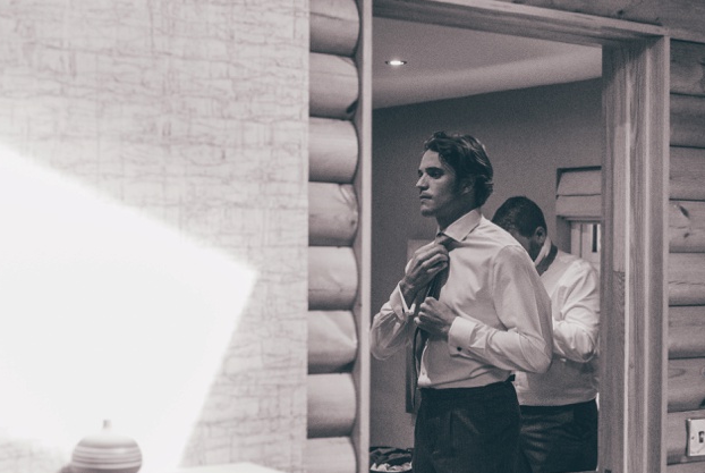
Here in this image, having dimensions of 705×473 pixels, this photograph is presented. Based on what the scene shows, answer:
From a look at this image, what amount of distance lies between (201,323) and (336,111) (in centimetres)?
63

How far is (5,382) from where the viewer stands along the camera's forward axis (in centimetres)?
205

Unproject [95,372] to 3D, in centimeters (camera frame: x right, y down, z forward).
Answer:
(-48, 26, 214)

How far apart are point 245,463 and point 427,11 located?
46.8 inches

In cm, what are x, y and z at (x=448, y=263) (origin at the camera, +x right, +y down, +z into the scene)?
(32, 9, 383)

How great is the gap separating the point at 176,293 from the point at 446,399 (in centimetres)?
170

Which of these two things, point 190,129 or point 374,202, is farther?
point 374,202

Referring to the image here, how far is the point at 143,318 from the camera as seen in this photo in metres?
2.19

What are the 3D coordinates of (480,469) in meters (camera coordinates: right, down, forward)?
(0.41, 0.75, 3.69)

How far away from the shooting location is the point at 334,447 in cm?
255

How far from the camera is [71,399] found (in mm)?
2112

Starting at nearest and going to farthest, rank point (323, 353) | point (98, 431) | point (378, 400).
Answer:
point (98, 431) → point (323, 353) → point (378, 400)

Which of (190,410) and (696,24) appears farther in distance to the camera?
(696,24)

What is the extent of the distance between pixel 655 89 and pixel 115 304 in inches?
65.6

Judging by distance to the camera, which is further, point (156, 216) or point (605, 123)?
point (605, 123)

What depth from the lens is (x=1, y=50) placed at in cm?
207

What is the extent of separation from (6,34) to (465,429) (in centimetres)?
212

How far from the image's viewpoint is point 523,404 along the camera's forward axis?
5.00 meters

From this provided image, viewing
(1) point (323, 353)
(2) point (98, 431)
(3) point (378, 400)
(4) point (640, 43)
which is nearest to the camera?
(2) point (98, 431)

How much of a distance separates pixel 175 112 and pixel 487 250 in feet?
5.95

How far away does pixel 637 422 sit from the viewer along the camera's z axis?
3080 mm

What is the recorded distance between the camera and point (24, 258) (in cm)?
208

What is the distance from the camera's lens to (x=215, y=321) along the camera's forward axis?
88.8 inches
